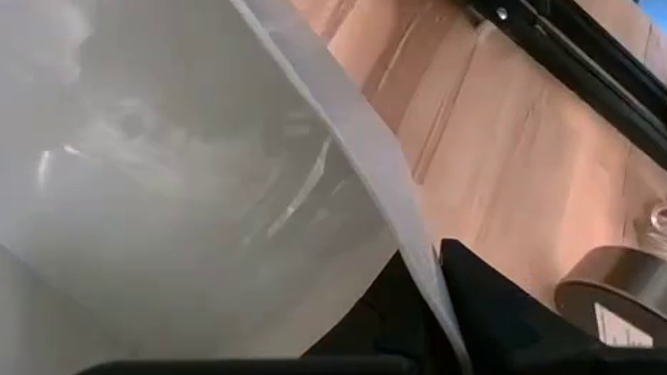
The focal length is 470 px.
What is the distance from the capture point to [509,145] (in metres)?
0.321

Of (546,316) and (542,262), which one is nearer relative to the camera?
(546,316)

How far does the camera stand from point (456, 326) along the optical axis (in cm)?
7.5

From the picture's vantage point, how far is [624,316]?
234 mm

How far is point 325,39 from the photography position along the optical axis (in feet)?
0.941

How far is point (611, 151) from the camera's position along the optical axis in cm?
36.1

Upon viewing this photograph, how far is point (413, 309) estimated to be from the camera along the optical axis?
70 millimetres

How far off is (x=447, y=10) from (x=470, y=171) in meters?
0.121

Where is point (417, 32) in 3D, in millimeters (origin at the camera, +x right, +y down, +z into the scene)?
(58, -107, 315)

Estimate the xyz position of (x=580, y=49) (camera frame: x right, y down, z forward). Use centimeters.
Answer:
(20.2, -11.3, 35.9)

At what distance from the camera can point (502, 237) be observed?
0.300 m

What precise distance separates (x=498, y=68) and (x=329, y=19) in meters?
0.133

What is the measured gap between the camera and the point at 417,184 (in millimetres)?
285

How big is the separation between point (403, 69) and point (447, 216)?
10.0cm

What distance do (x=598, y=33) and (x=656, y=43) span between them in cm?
8.6

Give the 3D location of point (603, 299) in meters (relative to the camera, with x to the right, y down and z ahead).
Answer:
(0.150, 0.063, 0.243)

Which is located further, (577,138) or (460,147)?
(577,138)

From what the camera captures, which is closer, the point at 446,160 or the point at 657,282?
the point at 657,282

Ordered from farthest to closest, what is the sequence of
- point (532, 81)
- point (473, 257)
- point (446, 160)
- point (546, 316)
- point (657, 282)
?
point (532, 81), point (446, 160), point (657, 282), point (473, 257), point (546, 316)

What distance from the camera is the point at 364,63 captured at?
293 mm

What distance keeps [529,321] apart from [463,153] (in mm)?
251

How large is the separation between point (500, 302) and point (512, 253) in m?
0.250

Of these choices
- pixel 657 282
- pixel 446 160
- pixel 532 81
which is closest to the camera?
pixel 657 282
